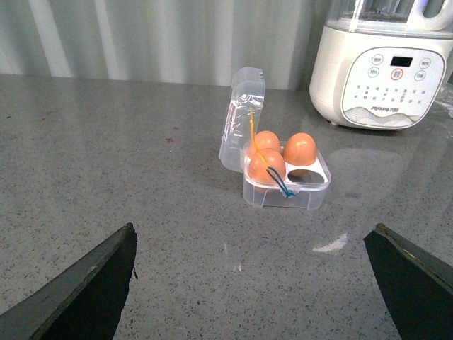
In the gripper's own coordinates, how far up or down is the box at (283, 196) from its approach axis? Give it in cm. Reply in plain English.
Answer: The gripper should go 10.9cm down.
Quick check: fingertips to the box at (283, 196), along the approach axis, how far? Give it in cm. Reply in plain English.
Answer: 18.2cm from the fingertips.
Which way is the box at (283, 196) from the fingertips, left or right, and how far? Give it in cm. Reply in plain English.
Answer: From here, 5.5cm to the right.
